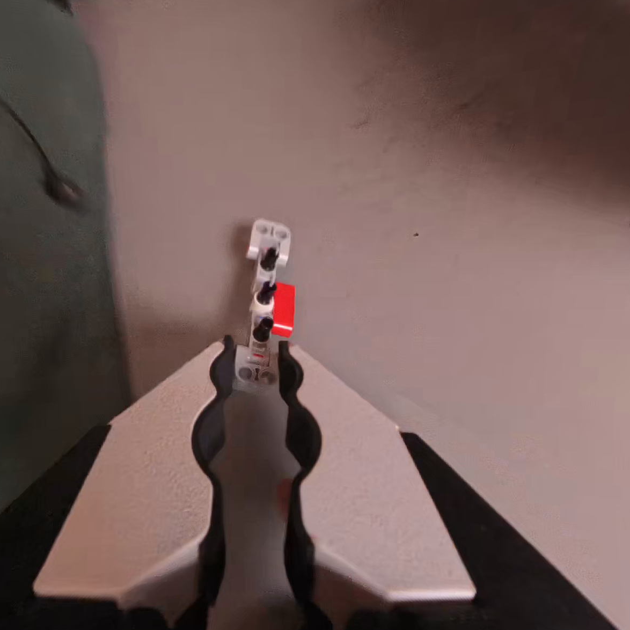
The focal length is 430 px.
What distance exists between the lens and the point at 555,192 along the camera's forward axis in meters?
0.150

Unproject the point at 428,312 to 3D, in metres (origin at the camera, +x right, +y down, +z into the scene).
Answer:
(0.038, 0.001, 0.159)

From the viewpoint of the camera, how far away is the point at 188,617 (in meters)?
0.175

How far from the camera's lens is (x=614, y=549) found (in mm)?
123

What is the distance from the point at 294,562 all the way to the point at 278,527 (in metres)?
0.109

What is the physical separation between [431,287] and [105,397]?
0.165m

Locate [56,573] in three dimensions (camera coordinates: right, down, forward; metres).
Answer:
(-0.039, 0.039, 0.055)

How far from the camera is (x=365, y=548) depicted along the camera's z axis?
0.216 feet

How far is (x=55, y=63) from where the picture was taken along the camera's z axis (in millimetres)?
243

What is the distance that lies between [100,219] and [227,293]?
103mm

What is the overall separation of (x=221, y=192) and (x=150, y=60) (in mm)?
99

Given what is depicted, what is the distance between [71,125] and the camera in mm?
242

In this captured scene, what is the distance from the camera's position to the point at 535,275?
14.7 cm

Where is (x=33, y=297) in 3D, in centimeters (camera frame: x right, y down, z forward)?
(-13.5, -0.8, 19.4)

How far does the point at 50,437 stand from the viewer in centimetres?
18.6

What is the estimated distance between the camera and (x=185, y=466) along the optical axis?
7.8 cm

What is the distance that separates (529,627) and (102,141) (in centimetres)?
29.3
